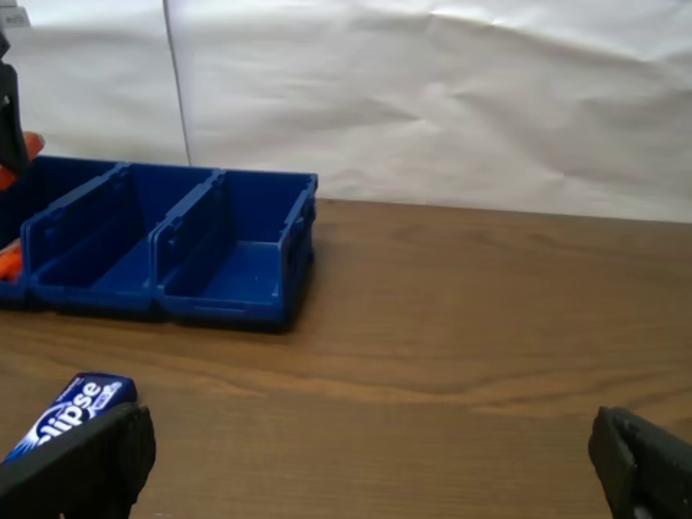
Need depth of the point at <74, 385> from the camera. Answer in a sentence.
The depth of the point at <74, 385> is 302 mm.
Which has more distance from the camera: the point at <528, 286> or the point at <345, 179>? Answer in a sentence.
Given the point at <345, 179> and the point at <528, 286>, the farther one from the lens is the point at <345, 179>.
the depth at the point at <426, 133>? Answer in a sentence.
Along the camera's viewing axis, the point at <426, 133> is 561 mm out.
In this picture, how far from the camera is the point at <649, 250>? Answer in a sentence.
The distance from the camera to the point at <649, 250> is 522 mm.
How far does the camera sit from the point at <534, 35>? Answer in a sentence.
The estimated depth of the point at <534, 35> from the camera is 496 mm.
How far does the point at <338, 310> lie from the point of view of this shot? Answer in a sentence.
The point at <338, 310> sits 417 mm from the camera.
